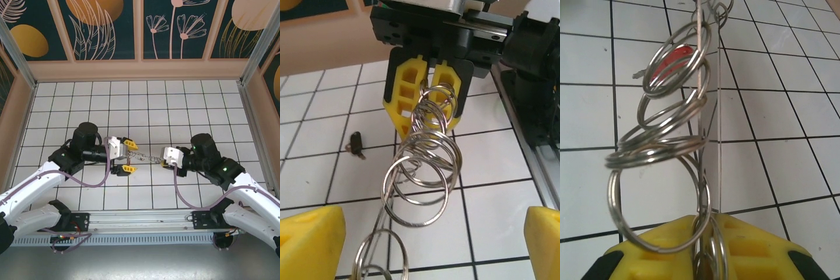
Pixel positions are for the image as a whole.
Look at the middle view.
To be in line with the dark-headed key at (357, 144), the fingertips should slide 13 centimeters to the left.
